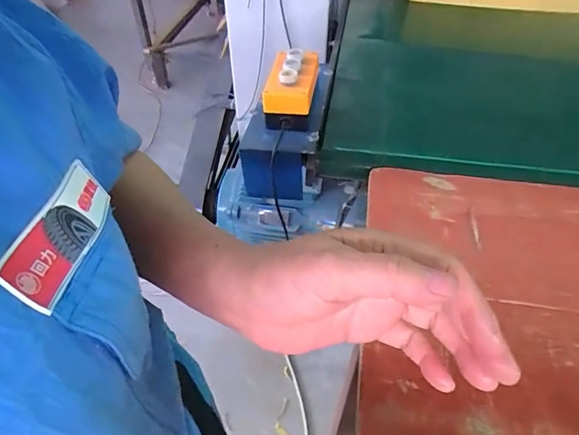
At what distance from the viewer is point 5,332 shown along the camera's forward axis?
0.15m

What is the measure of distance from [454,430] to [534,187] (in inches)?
15.82

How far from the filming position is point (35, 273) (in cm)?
17.3

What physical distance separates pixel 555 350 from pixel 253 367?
97.0 cm

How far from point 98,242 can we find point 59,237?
1.8 centimetres

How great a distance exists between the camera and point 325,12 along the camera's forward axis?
1115mm

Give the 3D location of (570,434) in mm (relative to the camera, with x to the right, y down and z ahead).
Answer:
(255, 197, 388)

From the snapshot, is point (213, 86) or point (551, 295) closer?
point (551, 295)

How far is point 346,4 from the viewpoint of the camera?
1129 mm

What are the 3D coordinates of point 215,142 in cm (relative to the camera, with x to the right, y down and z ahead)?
(-26.1, -26.5, 150.5)

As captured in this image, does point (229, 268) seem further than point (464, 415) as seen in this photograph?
No

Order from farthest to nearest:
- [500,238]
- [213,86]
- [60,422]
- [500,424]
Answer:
1. [213,86]
2. [500,238]
3. [500,424]
4. [60,422]

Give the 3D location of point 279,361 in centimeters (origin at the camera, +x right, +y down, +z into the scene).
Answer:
(-3.0, 43.3, 128.5)

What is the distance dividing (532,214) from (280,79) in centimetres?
41.1

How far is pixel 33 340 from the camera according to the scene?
6.35 inches

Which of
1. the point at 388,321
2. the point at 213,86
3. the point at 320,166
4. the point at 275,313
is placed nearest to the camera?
the point at 275,313

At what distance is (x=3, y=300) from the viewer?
0.514 feet

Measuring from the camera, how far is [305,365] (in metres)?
1.29

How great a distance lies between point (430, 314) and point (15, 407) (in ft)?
0.67

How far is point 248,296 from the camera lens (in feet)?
0.75

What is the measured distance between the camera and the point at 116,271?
204 mm

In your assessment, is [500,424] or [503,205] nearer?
[500,424]

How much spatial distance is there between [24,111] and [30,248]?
0.202ft
